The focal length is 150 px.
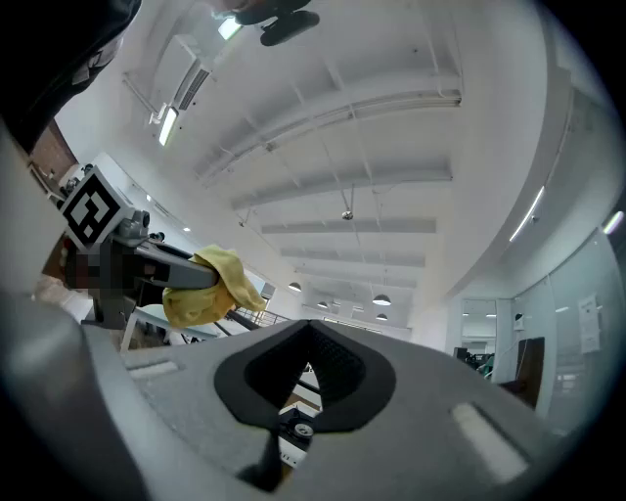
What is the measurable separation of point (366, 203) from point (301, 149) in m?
1.594

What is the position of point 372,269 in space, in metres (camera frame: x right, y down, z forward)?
(1.885, 0.725, 4.352)

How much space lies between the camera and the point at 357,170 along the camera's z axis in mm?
2349

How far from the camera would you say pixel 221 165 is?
2.770 metres

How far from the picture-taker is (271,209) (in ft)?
12.138

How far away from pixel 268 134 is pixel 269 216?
221.1cm

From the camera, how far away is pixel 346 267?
4.660 m

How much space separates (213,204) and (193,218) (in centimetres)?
75.5

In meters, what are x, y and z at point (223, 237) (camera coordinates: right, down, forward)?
(-2.784, -0.283, 4.267)

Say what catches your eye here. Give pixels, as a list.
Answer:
- cloth [201, 307]

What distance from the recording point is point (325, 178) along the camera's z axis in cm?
264.4

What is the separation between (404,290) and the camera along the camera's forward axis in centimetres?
460.1

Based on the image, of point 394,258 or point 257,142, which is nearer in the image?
point 257,142

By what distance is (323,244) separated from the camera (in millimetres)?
4226

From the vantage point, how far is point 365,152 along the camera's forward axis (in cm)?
204.6

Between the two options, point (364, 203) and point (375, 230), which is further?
point (375, 230)

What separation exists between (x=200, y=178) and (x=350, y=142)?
386.7 centimetres

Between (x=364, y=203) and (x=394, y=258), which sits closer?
(x=364, y=203)
